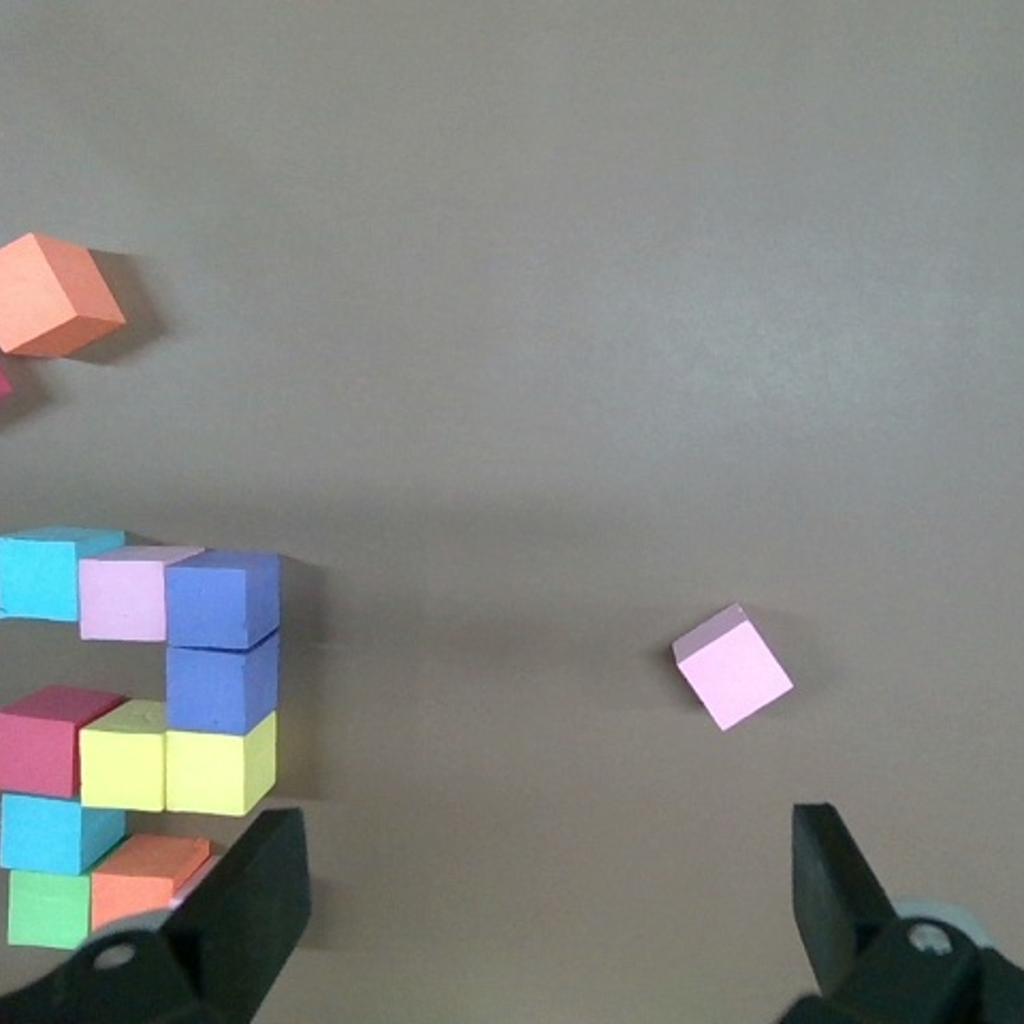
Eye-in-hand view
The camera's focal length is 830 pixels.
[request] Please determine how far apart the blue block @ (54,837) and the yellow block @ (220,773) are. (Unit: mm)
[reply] 139 millimetres
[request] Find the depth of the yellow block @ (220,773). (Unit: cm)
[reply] 60 centimetres
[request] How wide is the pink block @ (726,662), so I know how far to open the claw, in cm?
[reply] 6 centimetres
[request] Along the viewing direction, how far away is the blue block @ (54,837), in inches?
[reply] 24 inches
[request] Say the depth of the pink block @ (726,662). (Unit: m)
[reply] 0.58 metres
